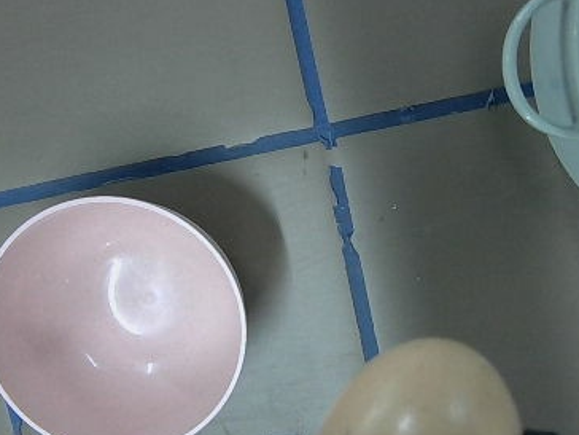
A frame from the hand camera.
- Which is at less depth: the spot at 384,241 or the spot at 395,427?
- the spot at 395,427
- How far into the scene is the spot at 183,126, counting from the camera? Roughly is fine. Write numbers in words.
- four hundred sixty-three millimetres
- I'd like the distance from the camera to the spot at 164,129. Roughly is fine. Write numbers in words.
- four hundred sixty-five millimetres
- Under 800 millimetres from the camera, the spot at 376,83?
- yes
